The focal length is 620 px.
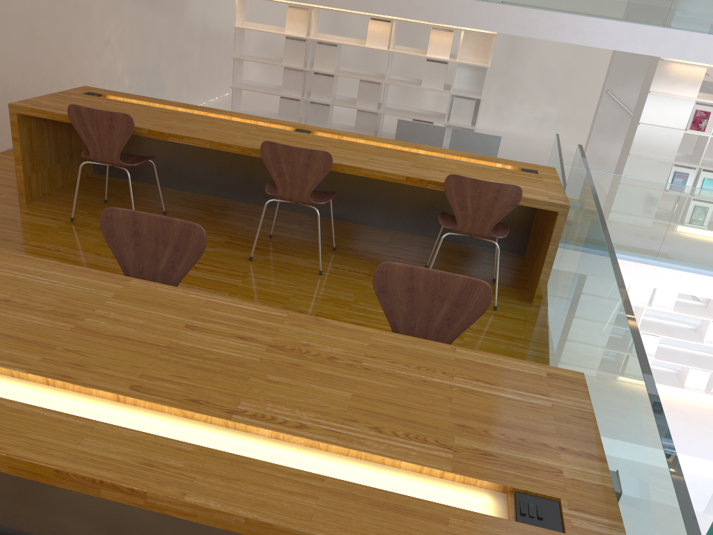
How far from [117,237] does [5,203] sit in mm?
2080

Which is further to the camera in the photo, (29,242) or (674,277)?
(674,277)

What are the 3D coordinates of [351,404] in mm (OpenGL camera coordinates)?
(-11, -326, -1469)

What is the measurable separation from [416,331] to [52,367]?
1106mm

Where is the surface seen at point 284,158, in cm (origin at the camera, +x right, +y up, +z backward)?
(-37, 57, -320)

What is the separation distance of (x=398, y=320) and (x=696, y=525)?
115cm

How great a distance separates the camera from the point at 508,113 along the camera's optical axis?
1069 centimetres

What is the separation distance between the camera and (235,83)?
7.24 m

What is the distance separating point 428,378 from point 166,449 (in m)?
0.68

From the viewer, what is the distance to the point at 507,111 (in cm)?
1068

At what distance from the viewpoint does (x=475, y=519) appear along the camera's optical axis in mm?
1198

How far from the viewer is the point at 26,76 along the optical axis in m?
5.67

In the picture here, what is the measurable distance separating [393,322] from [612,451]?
0.79 m

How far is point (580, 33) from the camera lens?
5.20 meters

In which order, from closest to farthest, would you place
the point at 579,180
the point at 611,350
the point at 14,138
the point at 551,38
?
the point at 611,350 → the point at 579,180 → the point at 14,138 → the point at 551,38

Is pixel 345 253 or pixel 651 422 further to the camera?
pixel 345 253

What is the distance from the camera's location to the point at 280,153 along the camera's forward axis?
3.20m

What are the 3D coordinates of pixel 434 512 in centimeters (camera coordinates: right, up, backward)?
(15, -48, -120)

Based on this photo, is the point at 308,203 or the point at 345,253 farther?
the point at 345,253

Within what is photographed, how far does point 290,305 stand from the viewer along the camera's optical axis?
3.08 meters

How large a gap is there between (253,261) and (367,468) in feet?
7.53

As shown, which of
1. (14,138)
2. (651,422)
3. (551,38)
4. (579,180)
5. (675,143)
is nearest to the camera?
(651,422)

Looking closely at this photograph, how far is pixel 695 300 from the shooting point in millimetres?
7512
